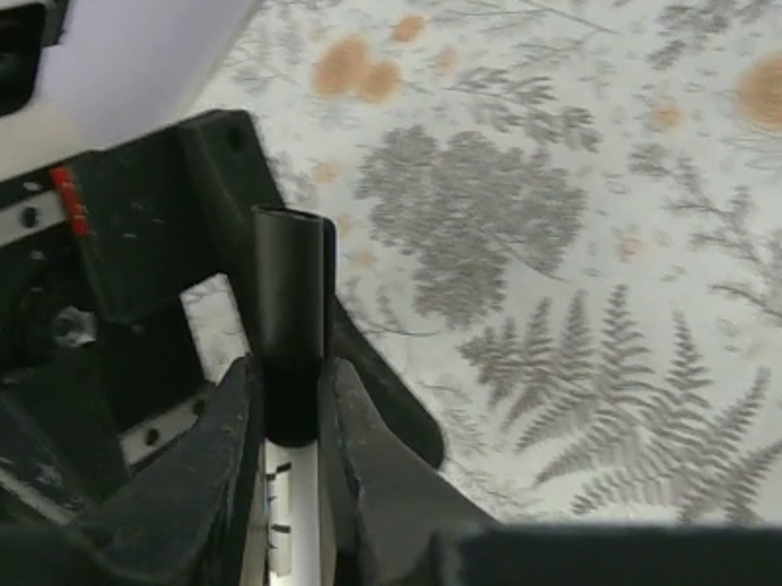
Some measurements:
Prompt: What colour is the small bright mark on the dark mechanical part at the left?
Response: The small mark is red.

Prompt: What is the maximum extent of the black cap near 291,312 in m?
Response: 0.038

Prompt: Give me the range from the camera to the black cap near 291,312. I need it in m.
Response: 0.137

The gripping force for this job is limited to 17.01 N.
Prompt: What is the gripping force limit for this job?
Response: 17.01 N

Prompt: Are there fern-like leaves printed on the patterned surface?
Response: Yes, there are.

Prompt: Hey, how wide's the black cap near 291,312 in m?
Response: 0.012

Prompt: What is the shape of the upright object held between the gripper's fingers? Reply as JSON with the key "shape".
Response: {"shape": "cylinder"}

